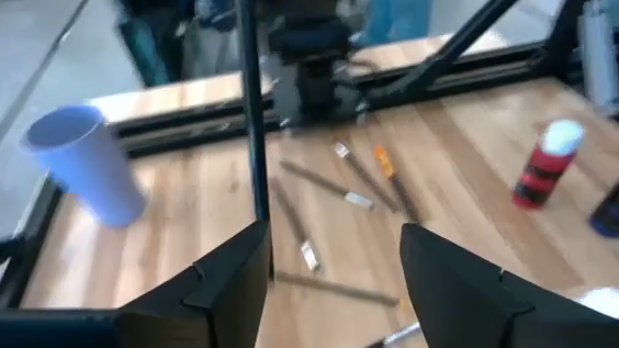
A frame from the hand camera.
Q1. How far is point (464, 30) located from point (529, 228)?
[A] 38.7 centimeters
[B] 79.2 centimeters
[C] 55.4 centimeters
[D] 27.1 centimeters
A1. D

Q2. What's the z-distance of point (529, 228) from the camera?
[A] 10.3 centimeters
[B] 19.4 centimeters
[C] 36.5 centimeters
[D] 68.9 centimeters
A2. C

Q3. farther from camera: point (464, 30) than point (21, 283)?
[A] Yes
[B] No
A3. A

